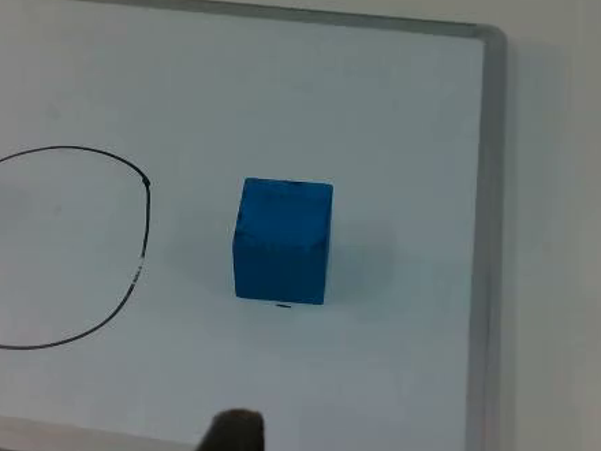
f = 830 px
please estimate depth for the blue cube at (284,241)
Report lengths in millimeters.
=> 431
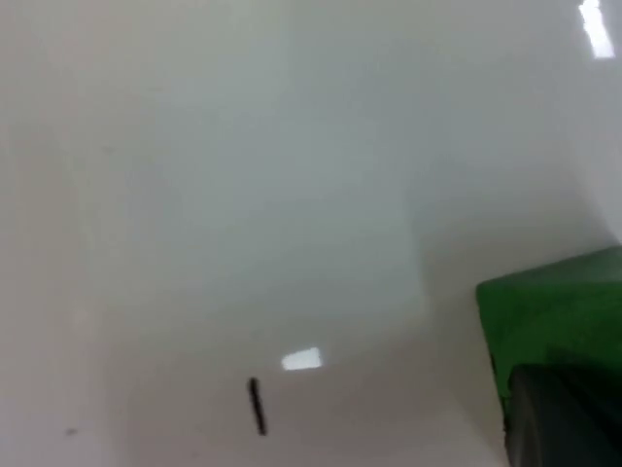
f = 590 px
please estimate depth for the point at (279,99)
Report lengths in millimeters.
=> 142
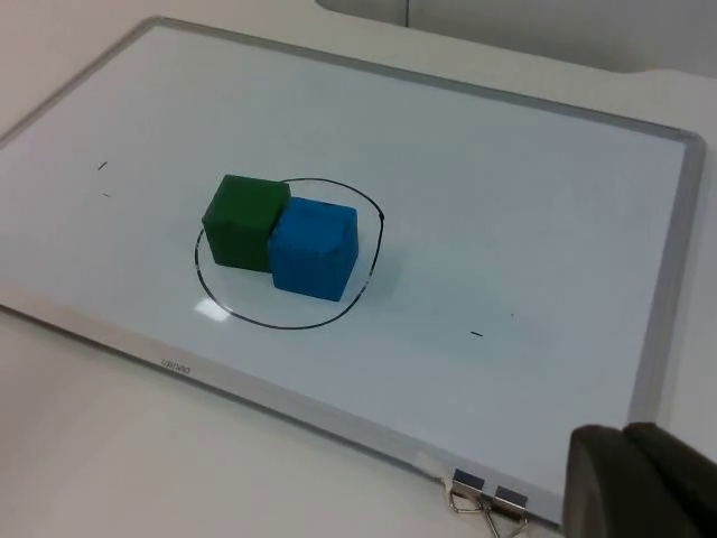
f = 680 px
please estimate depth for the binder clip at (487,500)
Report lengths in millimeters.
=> 388
